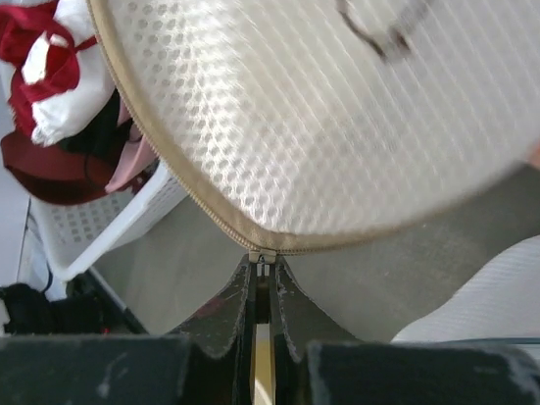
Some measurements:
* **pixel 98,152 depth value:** 0.420m
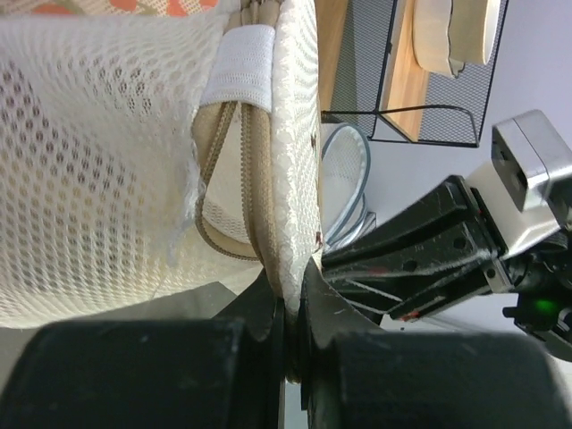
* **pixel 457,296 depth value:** 0.232m
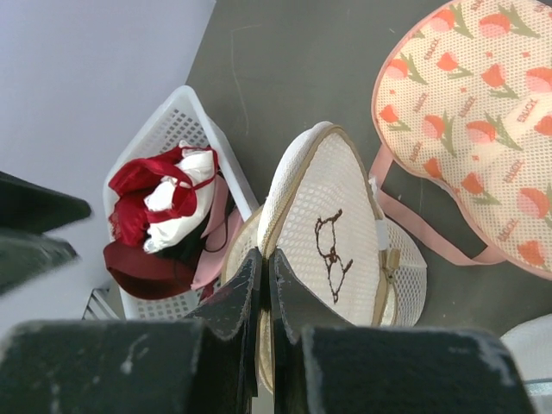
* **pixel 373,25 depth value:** 0.465m
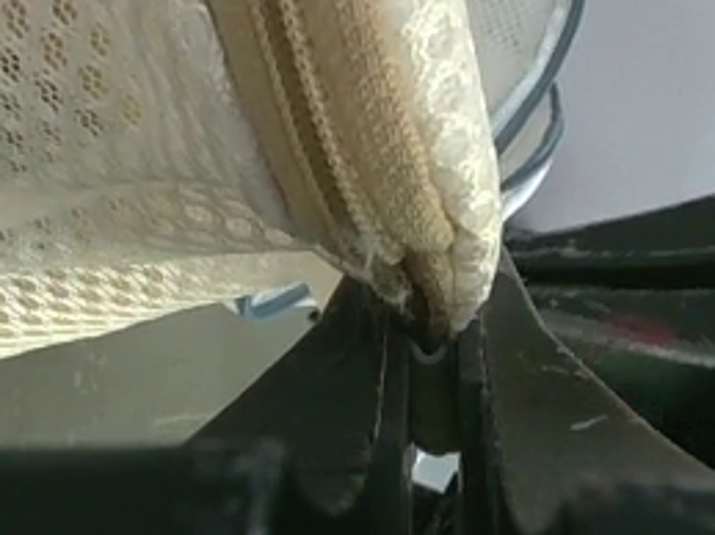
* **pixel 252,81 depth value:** 0.104m
